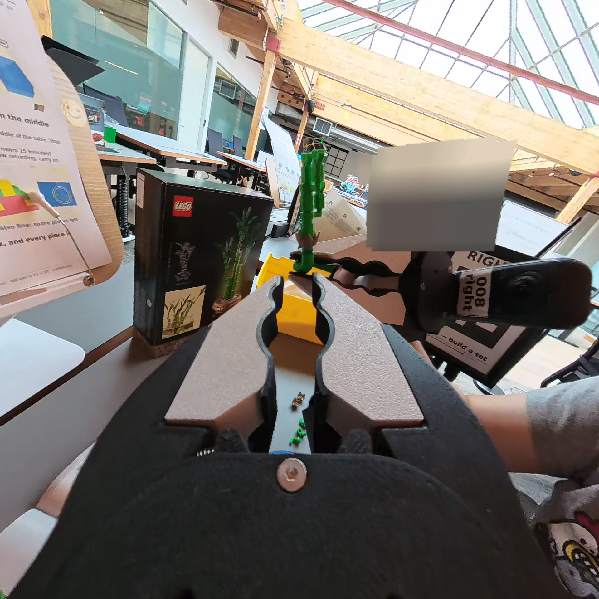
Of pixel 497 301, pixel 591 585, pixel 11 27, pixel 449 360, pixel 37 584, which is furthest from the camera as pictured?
pixel 449 360

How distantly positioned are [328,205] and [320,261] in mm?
663

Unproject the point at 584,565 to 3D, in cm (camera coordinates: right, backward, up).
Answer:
(29.4, -25.9, -27.4)

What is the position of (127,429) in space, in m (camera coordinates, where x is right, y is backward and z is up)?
(-0.042, -0.062, -0.032)

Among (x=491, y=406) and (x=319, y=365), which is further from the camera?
(x=491, y=406)

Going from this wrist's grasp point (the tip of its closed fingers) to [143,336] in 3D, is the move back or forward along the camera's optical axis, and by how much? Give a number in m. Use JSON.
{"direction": "forward", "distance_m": 0.233}

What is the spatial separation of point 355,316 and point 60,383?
40.1 centimetres

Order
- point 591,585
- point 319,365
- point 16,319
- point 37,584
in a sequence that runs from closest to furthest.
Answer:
point 37,584, point 319,365, point 591,585, point 16,319

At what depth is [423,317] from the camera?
0.206 meters

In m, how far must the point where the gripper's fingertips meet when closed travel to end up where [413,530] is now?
0.124

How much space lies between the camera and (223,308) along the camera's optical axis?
1.502 feet

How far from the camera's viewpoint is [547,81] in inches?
174.74

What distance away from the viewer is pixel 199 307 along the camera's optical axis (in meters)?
0.409

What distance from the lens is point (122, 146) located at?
192.6cm

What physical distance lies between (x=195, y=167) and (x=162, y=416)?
9.285 feet

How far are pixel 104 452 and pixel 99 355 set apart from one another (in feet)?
1.302

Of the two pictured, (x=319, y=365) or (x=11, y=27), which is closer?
(x=319, y=365)

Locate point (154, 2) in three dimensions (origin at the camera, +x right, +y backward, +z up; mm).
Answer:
(-2251, -3895, 4610)

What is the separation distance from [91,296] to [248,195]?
34.8cm

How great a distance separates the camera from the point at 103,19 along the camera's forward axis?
340.7cm

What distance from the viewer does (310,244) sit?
0.466ft

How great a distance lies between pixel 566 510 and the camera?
28.7 centimetres

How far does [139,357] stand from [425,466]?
43.0 centimetres

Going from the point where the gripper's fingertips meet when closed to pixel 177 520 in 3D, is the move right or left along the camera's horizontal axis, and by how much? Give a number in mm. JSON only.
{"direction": "left", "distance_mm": 21}

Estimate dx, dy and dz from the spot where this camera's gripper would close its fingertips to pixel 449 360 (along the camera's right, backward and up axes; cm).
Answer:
(39.5, -50.9, -17.4)

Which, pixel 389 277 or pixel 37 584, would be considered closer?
pixel 37 584

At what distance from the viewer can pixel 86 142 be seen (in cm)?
28.7
